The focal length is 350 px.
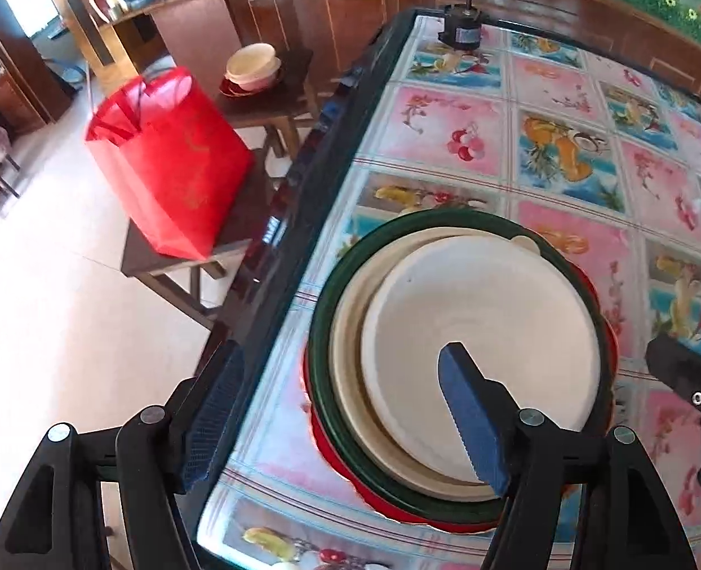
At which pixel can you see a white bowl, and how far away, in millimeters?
(480, 323), 194 millimeters

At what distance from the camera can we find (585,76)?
1.164 ft

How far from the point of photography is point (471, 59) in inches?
15.06

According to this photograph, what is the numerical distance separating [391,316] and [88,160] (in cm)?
228.8

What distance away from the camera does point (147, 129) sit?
36.0 cm

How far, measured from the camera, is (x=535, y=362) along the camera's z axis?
0.564 feet

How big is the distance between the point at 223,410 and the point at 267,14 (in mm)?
1393

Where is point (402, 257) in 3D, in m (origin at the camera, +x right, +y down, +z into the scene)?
(0.027, -0.014, 0.178)

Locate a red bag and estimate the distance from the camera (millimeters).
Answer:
[170,176], 440 millimeters

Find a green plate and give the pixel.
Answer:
(325,311)

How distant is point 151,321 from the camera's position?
1.069 m

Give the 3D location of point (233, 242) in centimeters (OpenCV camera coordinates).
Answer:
(-21.2, -7.5, 60.2)

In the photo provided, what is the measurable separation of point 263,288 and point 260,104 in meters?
0.727

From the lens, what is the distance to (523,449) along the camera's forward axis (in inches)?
2.66

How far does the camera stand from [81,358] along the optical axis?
1.035 meters

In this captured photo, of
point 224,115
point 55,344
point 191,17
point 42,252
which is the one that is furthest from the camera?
point 42,252

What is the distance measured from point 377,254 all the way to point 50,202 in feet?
7.635

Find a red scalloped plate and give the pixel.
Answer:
[331,450]

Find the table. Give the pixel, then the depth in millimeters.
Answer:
[570,164], 289 millimeters

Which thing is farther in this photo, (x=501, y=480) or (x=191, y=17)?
(x=191, y=17)

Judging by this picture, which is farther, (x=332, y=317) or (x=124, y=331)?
(x=124, y=331)

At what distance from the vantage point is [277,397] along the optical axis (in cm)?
22.9
